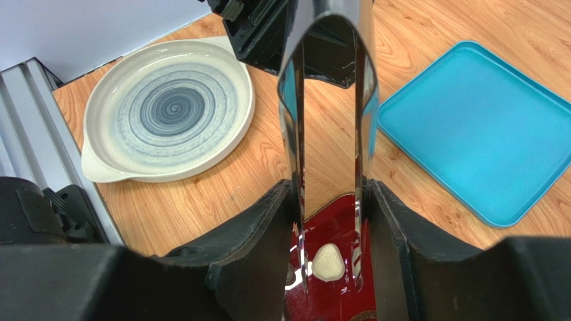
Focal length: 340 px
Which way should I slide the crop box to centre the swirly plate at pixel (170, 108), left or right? left
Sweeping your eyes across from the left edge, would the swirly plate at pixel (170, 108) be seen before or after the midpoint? before
